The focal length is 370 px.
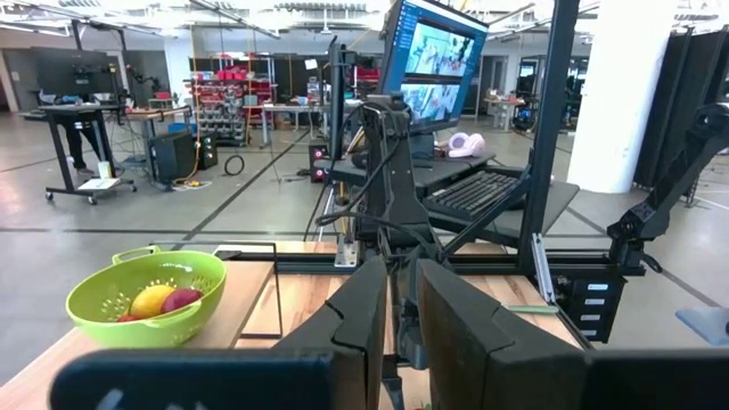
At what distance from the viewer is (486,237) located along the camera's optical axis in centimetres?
80.1

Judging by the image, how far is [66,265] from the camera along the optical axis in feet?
7.052

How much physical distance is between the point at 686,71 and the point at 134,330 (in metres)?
4.309

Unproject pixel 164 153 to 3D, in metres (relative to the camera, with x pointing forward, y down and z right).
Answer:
(3.405, -0.514, -1.887)

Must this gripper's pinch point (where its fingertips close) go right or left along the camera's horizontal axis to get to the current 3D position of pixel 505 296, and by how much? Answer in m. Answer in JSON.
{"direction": "right", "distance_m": 0.212}

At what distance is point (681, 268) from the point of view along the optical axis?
220.1 cm

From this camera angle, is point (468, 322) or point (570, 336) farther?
point (570, 336)

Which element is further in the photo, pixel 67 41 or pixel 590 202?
pixel 67 41

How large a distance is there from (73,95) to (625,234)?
3913mm

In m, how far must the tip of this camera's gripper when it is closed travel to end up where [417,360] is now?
0.321

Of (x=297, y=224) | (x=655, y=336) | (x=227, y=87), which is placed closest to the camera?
(x=655, y=336)

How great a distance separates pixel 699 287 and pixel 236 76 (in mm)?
4443

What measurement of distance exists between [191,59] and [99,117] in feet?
4.482

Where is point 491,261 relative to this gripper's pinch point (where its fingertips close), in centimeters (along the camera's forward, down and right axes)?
(57.5, 7.9, 22.0)

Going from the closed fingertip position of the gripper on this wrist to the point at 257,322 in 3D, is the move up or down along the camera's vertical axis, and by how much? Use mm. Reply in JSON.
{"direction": "down", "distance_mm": 140}

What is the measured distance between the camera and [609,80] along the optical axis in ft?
10.472

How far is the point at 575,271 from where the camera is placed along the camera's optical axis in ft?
2.560

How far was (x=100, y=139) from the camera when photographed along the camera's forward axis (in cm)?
329.1

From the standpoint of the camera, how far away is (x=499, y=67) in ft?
13.701

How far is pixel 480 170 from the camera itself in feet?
4.280

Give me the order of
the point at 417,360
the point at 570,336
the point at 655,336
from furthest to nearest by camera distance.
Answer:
the point at 655,336, the point at 570,336, the point at 417,360

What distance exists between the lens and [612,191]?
343.5cm

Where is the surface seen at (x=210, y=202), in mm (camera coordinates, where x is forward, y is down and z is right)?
(3045, -52, -1304)

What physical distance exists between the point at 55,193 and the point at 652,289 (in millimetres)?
4436

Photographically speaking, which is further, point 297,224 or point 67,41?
point 67,41

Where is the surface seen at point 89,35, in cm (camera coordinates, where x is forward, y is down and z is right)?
(403.1, -190.8, -307.6)
